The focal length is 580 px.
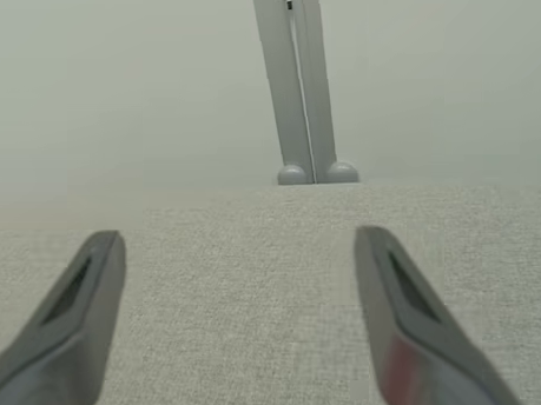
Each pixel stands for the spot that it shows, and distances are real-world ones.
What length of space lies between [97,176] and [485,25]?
1.836ft

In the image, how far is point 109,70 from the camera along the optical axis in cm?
77.0

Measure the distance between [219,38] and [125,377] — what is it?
518 mm

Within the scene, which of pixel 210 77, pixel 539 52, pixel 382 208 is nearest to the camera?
pixel 382 208

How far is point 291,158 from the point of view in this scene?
774 mm

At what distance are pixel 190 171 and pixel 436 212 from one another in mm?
492

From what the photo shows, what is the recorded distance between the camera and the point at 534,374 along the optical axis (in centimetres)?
25.0

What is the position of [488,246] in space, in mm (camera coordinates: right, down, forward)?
(120, 25, 334)

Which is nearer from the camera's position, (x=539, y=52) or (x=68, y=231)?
(x=68, y=231)

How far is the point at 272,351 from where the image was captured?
28.4cm

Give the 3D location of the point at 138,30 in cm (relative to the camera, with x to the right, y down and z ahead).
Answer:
(-16.9, -22.1, 73.1)

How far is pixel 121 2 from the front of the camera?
71.9 centimetres

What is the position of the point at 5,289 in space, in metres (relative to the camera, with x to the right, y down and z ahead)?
(-0.177, 0.058, 0.376)

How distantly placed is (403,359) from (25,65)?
83.2 cm

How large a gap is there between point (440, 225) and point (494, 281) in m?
0.066

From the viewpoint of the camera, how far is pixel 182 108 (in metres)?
0.774

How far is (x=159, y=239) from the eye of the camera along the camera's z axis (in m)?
0.401

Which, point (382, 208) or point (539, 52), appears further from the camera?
point (539, 52)

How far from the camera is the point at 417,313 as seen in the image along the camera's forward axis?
0.087 meters

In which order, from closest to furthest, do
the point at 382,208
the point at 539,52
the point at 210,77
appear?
the point at 382,208
the point at 539,52
the point at 210,77

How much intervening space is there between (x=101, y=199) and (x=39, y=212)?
56 mm

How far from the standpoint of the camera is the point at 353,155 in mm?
754
